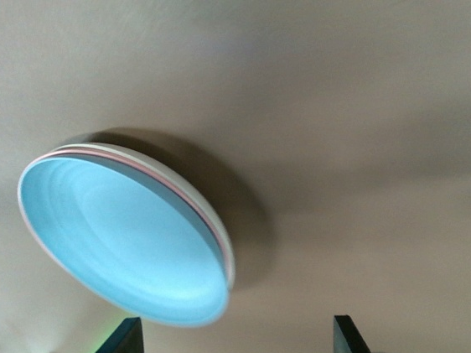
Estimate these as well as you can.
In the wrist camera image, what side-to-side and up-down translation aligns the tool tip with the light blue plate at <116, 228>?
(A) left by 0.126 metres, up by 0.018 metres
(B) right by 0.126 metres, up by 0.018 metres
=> A
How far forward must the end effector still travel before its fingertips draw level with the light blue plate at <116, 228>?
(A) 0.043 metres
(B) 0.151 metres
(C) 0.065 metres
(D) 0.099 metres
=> B
